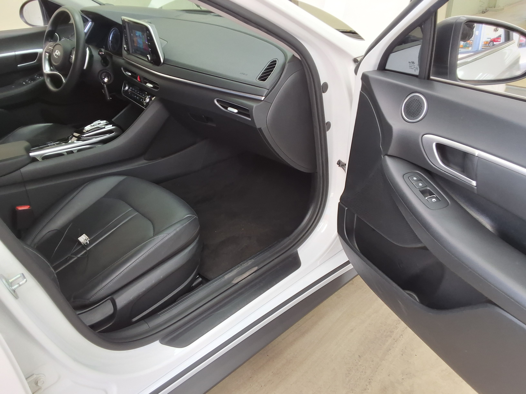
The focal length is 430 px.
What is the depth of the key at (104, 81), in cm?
190.5
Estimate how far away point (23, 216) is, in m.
1.46
